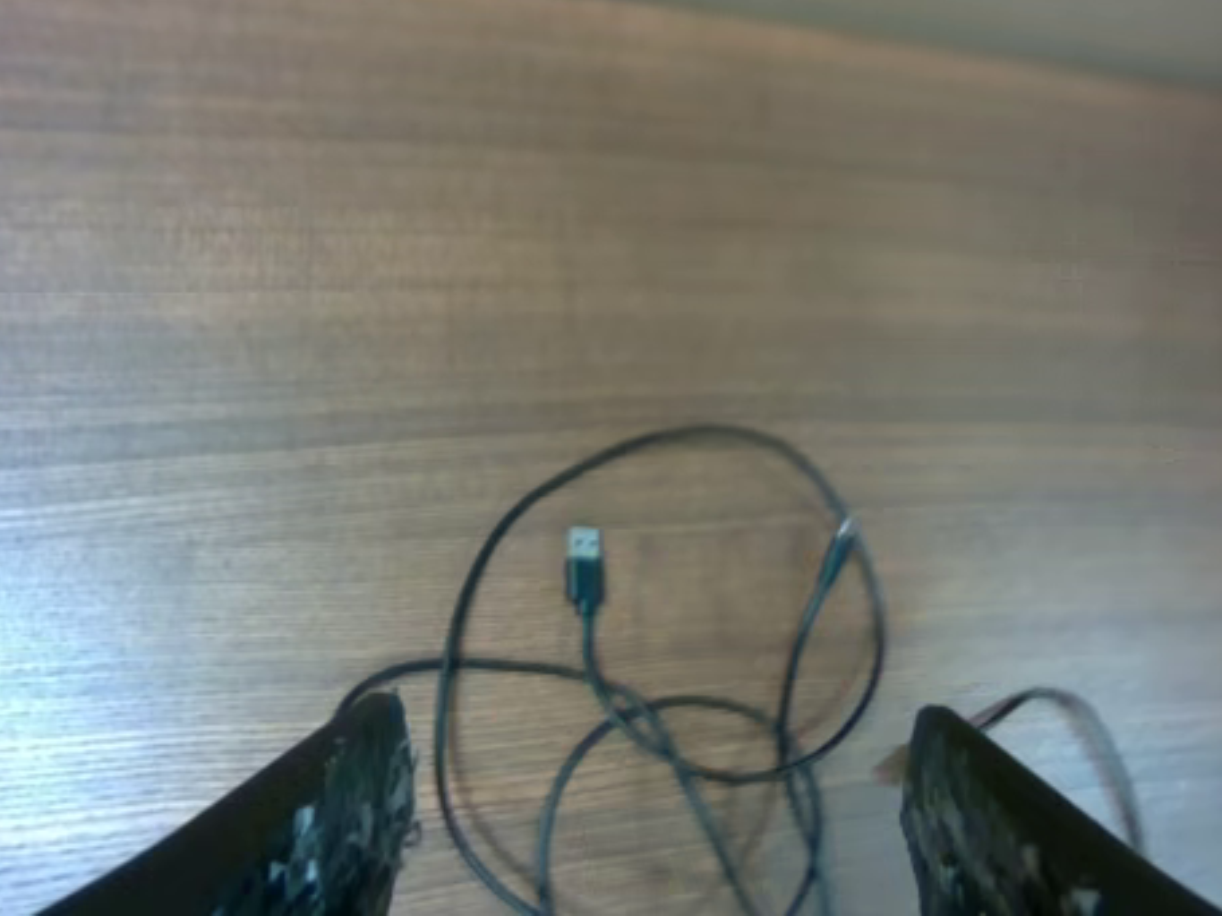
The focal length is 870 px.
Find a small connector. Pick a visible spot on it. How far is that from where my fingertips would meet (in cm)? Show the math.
Where the fingertips would meet: at (661, 742), depth: about 9.5 cm
Small connector: at (581, 535), depth: about 34.8 cm
Ahead = object depth - fingertip depth = 34.8 - 9.5 = 25.3 cm
Right of the fingertips: about -3.4 cm
Down from the fingertips: about 0.7 cm
Straight-line distance = sqrt(ahead^2 + right^2 + down^2) = sqrt(25.3^2 + (-3.4)^2 + 0.7^2) = 25.5 cm
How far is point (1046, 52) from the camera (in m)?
0.53
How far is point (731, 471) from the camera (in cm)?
37.8
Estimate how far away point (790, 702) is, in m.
0.35
